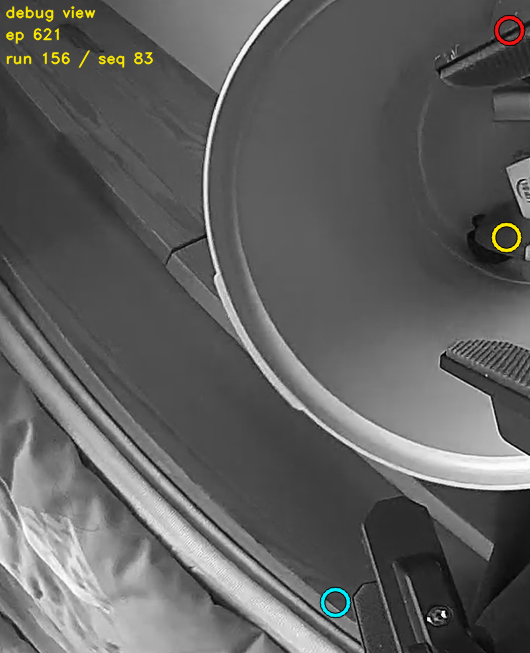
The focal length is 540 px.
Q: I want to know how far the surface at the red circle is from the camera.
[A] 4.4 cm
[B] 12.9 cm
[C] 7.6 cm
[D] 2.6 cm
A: [C] 7.6 cm
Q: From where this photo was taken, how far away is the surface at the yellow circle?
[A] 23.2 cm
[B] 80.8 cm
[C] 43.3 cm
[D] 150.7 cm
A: [C] 43.3 cm
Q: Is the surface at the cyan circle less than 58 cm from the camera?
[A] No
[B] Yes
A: [B] Yes
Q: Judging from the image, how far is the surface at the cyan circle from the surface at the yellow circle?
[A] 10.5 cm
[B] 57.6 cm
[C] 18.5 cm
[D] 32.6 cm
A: [D] 32.6 cm
